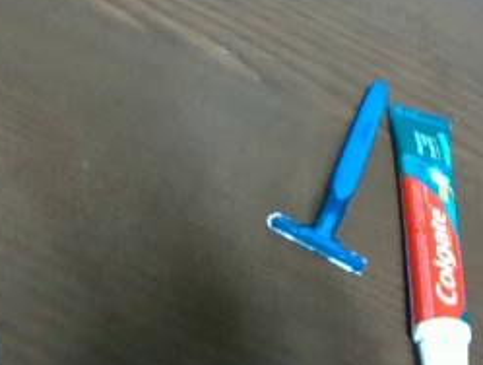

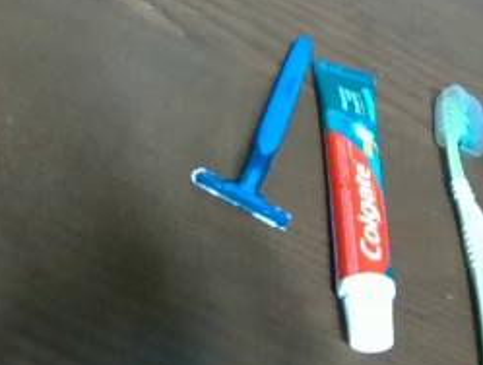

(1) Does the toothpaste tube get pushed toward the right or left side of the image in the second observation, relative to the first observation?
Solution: left
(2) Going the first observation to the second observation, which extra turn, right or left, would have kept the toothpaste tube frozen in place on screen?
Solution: left
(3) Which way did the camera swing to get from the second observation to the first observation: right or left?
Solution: left
